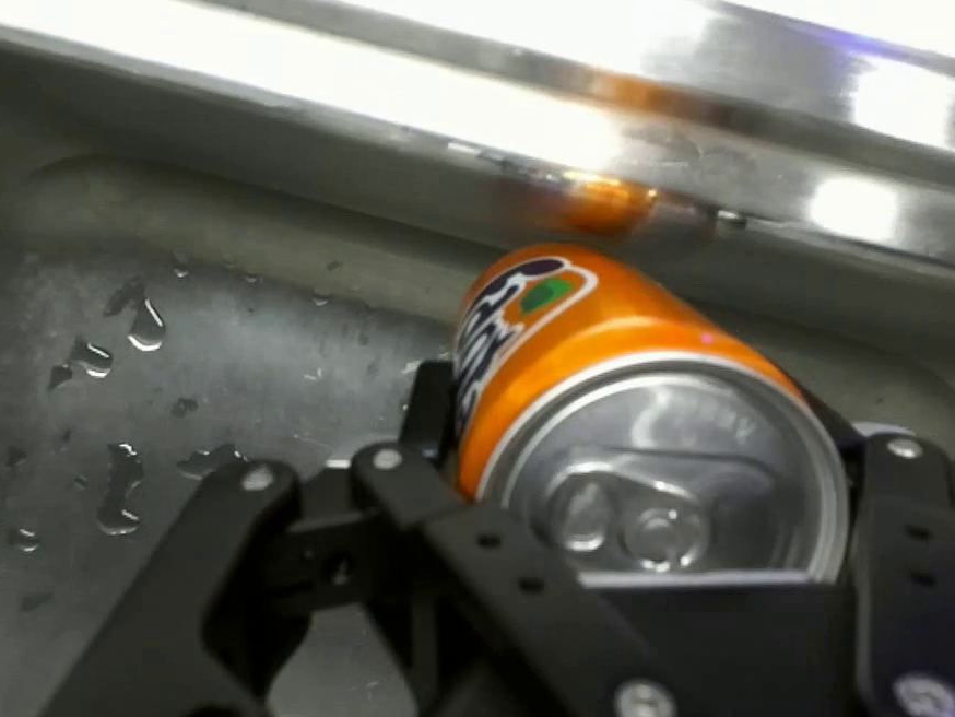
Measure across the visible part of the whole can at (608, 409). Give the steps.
Real size ~ 6.0 cm
Edge pixels: (456, 404), (814, 416)
Size in pixels = sqrt((814 - 456)**2 + (416 - 404)**2) = 358 px
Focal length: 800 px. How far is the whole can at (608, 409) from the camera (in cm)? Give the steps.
Distance = focal length * real size / size in pixels = 800 * 6.0 / 358 = 13.4 cm
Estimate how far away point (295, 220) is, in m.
0.28
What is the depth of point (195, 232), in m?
0.28
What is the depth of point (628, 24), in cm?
15.9
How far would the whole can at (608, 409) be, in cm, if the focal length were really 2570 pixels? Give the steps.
Distance = focal length * real size / size in pixels = 2570 * 6.0 / 358 = 43.1 cm
